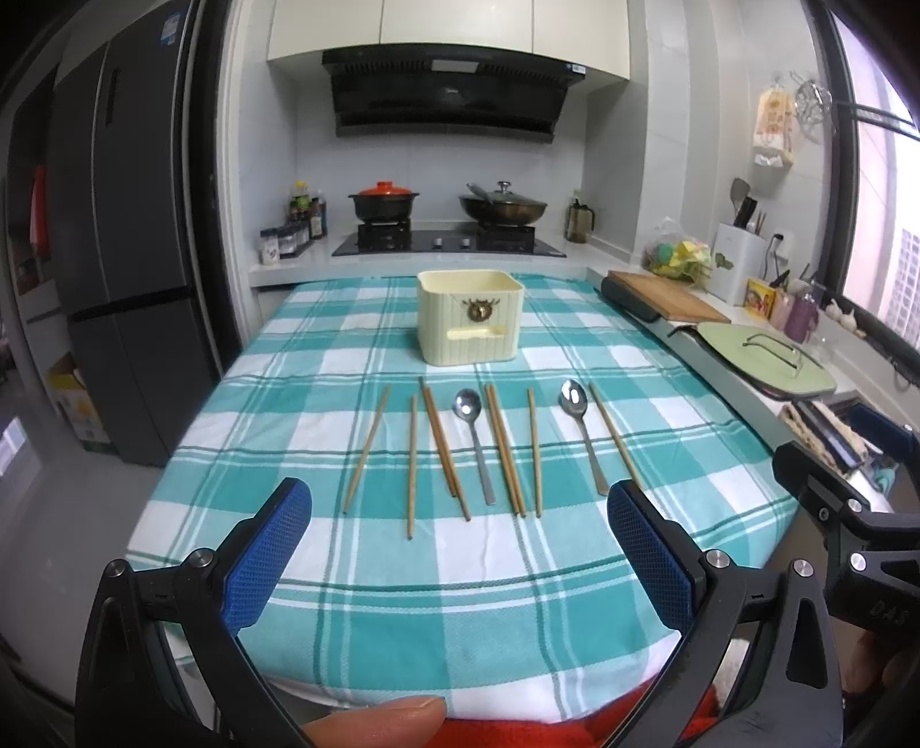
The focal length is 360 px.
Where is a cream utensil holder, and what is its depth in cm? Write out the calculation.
Location: (467, 310)
Edges: (418, 318), (520, 316)
Size in the image = sqrt((520 - 418)^2 + (318 - 316)^2) = 102 px
Real size ≈ 16.1 cm
Distance from the camera = focal length * real size / size in the image = 360 * 16.1 / 102 = 56.8 cm
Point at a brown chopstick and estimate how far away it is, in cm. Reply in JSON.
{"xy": [381, 406], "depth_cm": 46.9}
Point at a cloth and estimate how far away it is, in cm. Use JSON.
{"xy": [499, 614], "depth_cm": 23.9}
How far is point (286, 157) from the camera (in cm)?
104.3
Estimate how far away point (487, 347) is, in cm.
56.8
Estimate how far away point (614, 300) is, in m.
0.845
